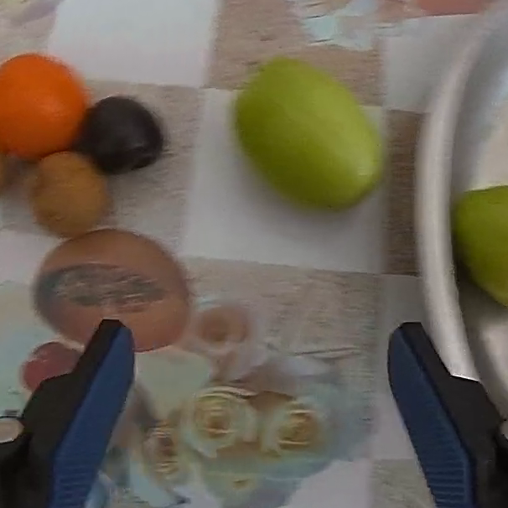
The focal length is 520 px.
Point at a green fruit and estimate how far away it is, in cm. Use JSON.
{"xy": [309, 137], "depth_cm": 14.1}
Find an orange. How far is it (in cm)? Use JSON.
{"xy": [34, 96], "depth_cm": 14.5}
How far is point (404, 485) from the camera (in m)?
0.141
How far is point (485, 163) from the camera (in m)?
0.174
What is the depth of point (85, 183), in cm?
14.8
